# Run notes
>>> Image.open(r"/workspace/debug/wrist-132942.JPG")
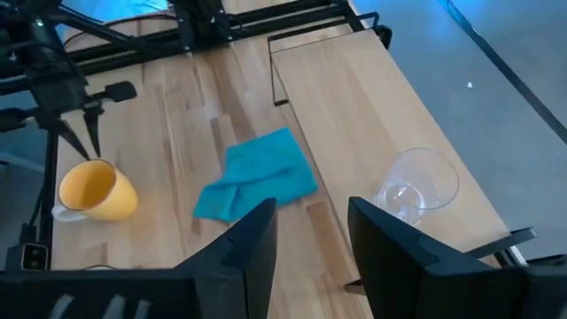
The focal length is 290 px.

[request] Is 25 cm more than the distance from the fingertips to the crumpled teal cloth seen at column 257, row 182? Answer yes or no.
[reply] No
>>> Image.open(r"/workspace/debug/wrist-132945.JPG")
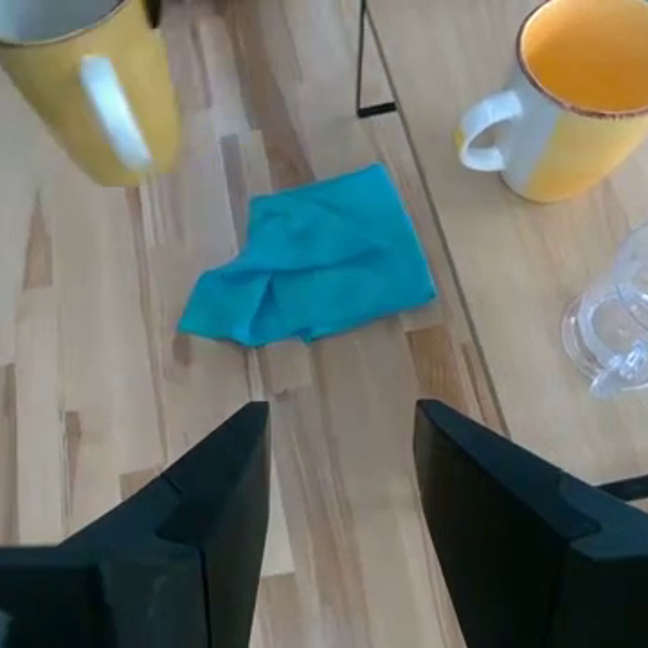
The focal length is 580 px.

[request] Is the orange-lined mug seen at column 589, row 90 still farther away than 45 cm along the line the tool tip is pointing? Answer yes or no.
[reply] No
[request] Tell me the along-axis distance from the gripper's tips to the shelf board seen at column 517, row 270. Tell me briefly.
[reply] Around 27.0 cm forward.
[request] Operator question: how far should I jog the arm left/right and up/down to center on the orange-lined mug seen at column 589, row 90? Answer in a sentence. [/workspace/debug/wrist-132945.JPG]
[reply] Move 16.1 cm right and 6.5 cm up.
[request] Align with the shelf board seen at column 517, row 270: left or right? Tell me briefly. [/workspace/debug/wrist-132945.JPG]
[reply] Right, that's it.
